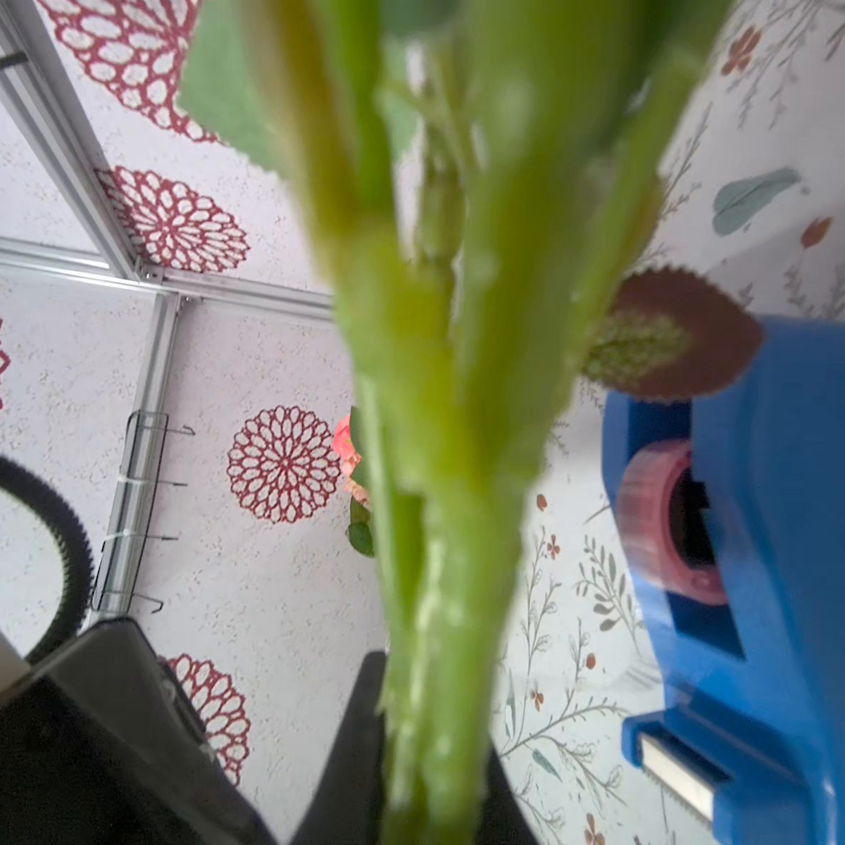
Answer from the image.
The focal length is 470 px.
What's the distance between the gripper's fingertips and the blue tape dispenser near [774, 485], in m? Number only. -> 0.083
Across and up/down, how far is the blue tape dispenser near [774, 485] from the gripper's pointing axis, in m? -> right: 0.075 / up: 0.031
